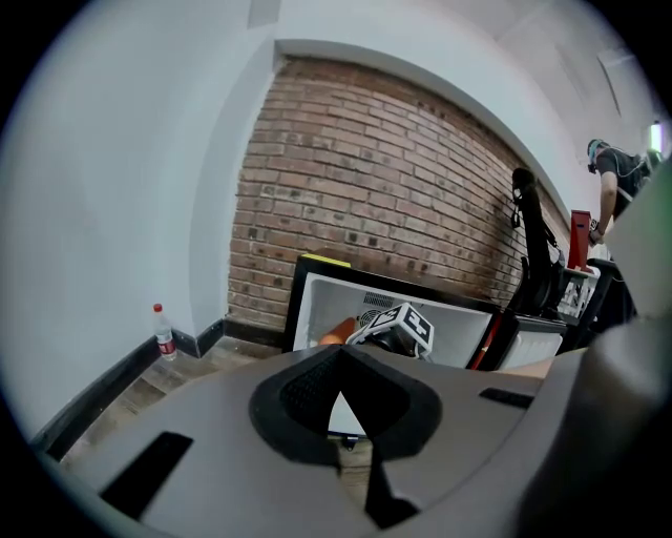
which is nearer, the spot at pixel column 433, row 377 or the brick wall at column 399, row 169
The spot at pixel column 433, row 377.
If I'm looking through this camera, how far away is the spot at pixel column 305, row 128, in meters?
0.525 m.
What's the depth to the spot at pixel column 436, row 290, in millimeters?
245 mm.
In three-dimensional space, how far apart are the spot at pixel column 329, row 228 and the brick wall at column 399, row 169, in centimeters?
39.8 cm.
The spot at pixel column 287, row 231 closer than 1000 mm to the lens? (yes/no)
Yes.
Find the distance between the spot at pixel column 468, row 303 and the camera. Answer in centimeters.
24.7 cm.
